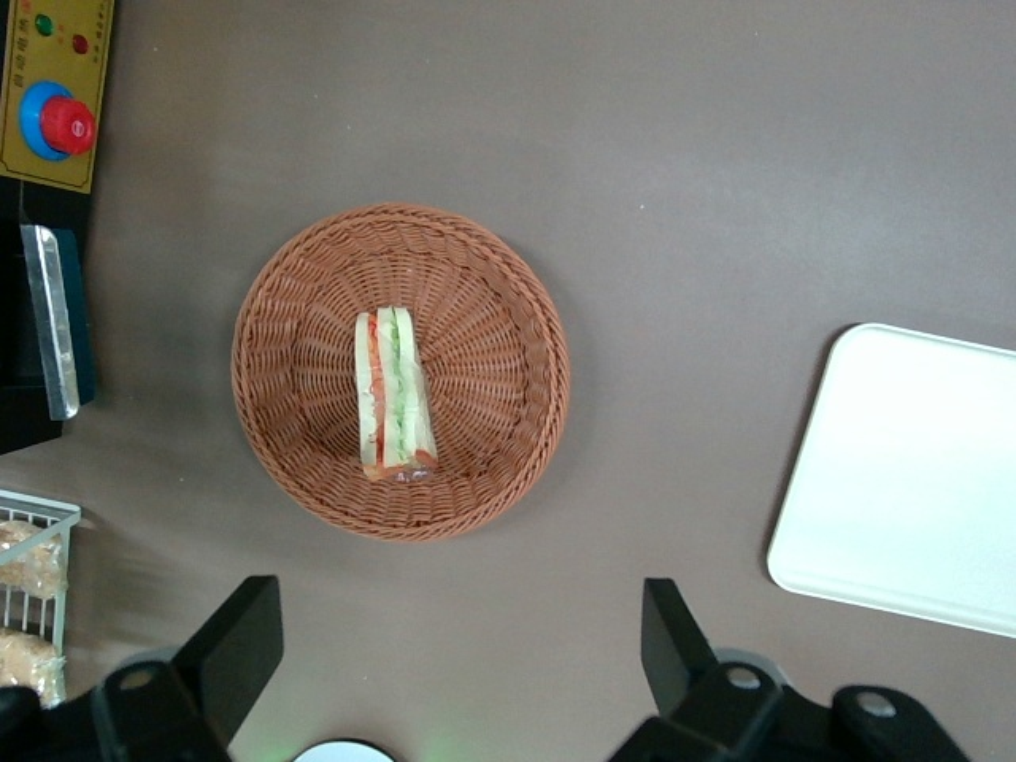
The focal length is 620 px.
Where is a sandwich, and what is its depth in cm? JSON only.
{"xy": [394, 396], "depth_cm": 49.4}
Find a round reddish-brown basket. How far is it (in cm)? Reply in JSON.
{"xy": [508, 318], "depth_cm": 54.9}
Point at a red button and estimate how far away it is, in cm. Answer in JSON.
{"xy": [69, 129], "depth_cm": 50.0}
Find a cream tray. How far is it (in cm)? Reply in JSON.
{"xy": [905, 478], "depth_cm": 56.7}
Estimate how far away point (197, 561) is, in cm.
62.9
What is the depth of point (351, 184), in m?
0.549
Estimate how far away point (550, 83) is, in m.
0.523
